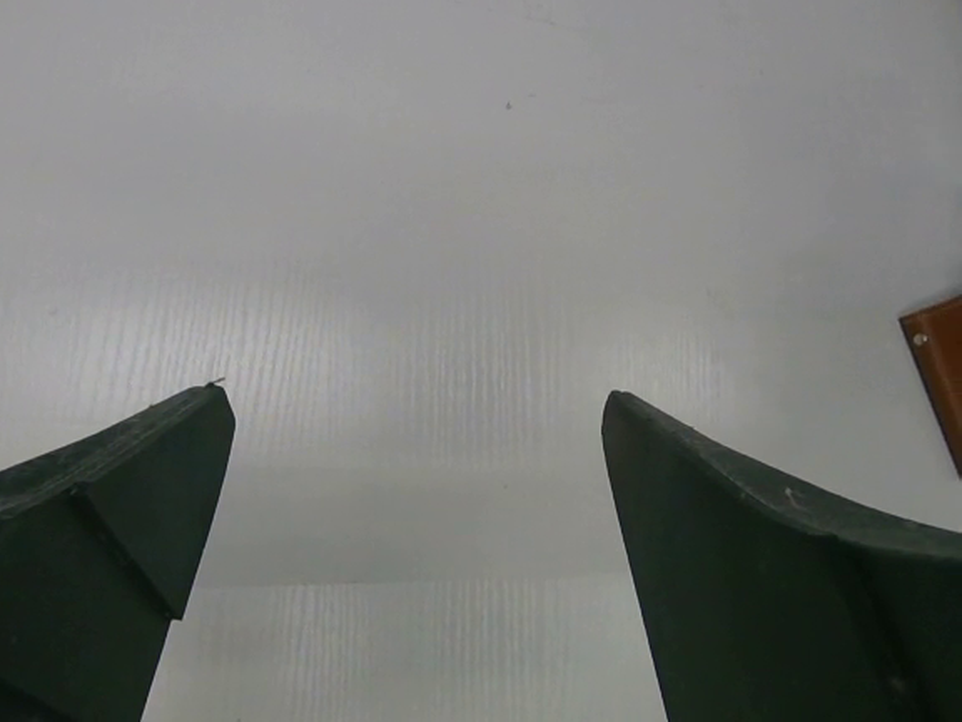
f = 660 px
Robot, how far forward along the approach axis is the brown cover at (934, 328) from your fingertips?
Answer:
around 159 millimeters
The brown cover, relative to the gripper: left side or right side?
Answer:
right
